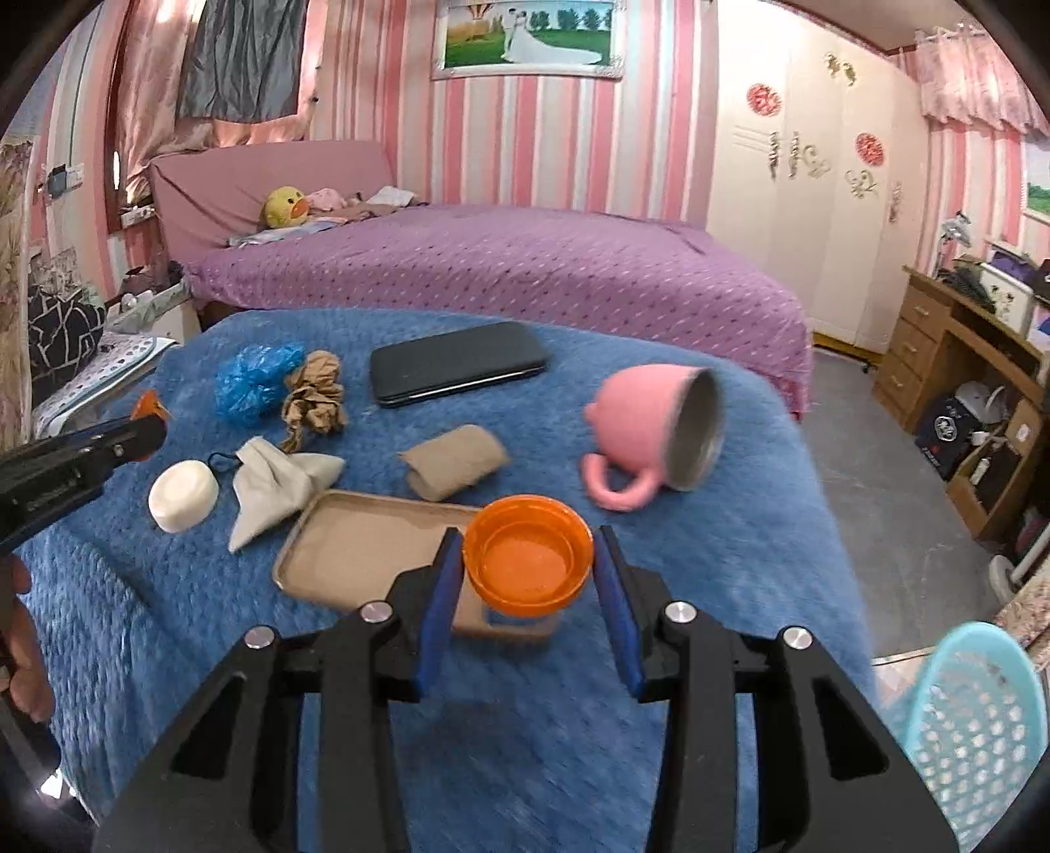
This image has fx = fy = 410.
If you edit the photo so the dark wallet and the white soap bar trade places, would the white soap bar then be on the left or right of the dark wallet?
right

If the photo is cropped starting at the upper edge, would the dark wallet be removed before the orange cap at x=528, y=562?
yes

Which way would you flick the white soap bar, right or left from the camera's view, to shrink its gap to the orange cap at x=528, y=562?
right

